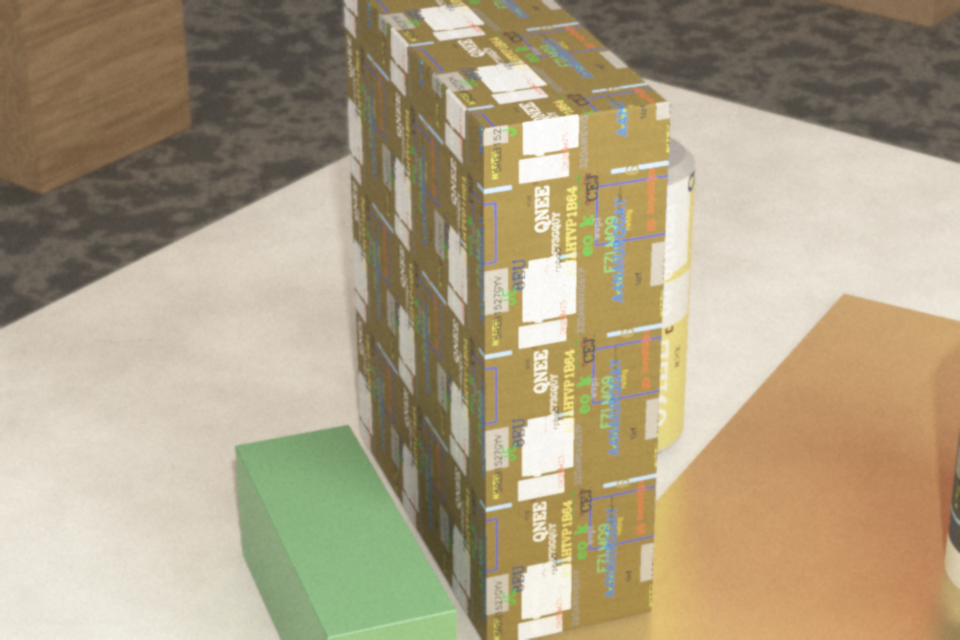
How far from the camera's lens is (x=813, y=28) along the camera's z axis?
3497 millimetres

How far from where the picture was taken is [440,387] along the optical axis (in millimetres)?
796

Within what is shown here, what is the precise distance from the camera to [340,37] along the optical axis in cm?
347.6

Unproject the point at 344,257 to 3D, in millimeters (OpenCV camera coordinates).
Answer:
(-69, -32, 1088)

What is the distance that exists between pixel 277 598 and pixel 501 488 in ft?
0.32

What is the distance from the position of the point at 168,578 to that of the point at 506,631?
5.54 inches

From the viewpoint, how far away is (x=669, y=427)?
2.991 feet

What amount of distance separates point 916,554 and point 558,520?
0.527ft

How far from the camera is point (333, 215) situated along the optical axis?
113.1 centimetres

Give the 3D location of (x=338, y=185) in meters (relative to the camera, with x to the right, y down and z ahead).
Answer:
(-0.077, -0.073, 1.164)

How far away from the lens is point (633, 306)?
0.75 m

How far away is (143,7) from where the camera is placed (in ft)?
9.84

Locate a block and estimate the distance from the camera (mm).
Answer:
[333,544], 766 mm

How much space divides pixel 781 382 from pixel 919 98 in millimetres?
2354

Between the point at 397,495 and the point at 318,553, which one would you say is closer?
the point at 318,553

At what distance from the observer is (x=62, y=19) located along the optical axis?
288.3 cm

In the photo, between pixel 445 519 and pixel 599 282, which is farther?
pixel 445 519

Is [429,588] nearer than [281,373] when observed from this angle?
Yes
